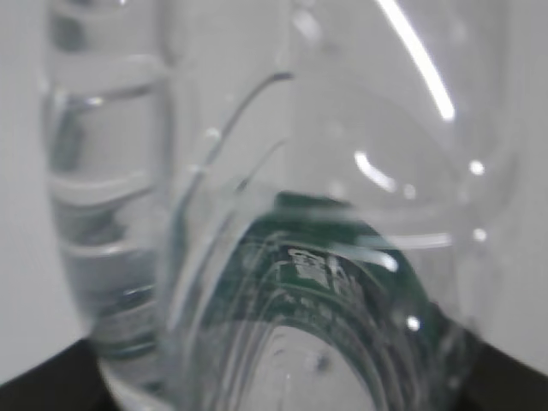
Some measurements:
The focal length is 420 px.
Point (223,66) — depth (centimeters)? 32.8 cm
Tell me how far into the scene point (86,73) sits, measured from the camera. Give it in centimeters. 34.9 cm
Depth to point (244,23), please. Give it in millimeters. 316 mm
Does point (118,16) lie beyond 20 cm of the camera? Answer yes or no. yes
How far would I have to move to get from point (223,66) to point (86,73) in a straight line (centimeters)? 11.7 cm
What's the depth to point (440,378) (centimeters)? 7.0 cm
